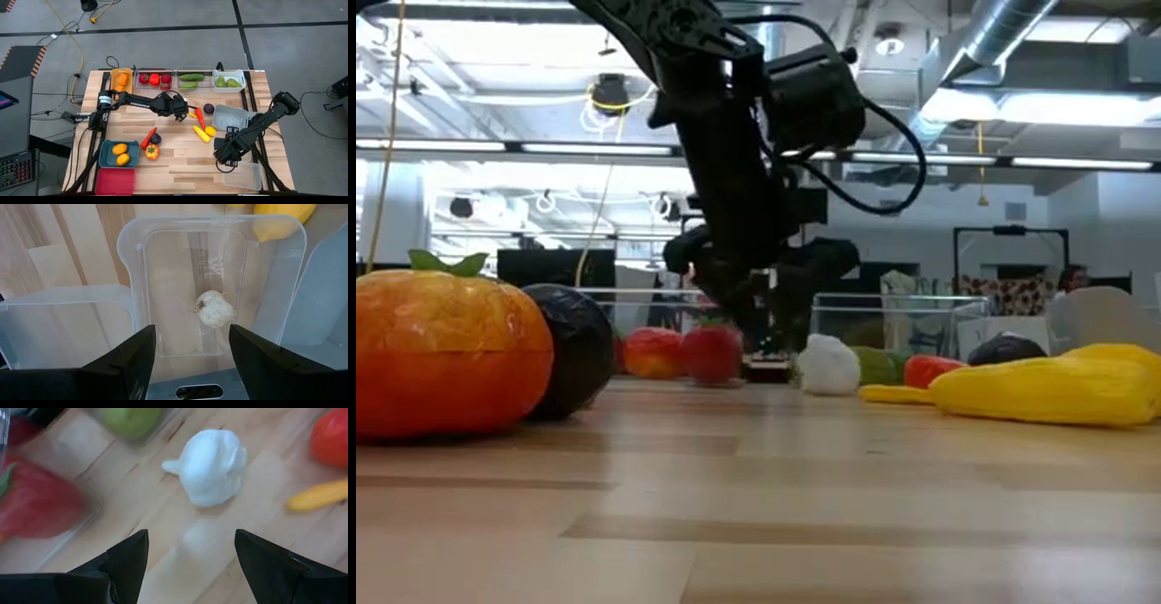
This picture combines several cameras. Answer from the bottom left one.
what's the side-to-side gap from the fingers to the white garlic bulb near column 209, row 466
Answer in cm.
1.4 cm right, more or less.
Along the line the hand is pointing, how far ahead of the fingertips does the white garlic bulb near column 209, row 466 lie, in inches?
About 1.2 in, forward only.
